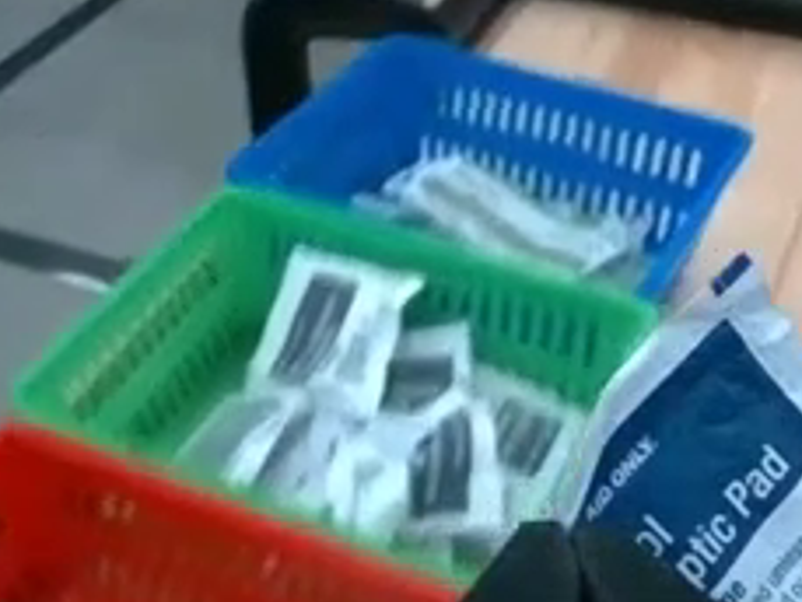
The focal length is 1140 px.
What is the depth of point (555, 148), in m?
0.439
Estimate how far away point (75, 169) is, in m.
2.071
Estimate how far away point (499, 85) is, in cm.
43.8
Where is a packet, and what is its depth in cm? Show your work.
Pixel: (341, 299)
Endpoints: (312, 391), (358, 263)
Size in pixels = √((358 - 312)² + (391 - 263)²) = 136 px
Real size ≈ 4.5 cm
Depth = focal length · real size / size in pixels = 1140 · 4.5 / 136 = 37.7 cm
